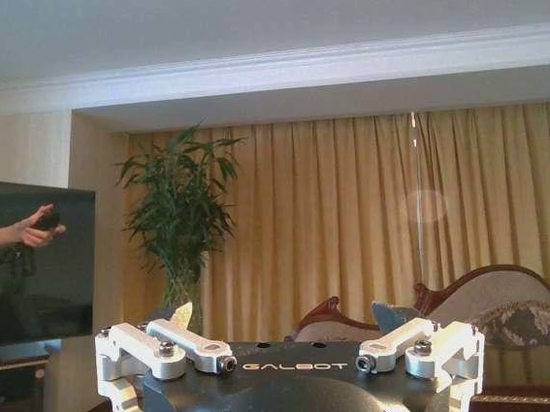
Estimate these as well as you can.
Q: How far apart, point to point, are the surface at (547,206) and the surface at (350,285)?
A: 1.63 m
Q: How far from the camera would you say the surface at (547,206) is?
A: 2.98 m
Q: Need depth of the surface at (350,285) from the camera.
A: 3.04 m
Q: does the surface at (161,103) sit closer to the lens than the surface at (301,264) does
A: yes
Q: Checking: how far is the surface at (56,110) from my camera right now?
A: 2.73 m
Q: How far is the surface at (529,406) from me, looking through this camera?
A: 0.88 m
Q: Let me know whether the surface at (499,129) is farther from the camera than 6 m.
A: no
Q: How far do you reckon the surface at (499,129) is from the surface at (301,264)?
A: 1.93 m
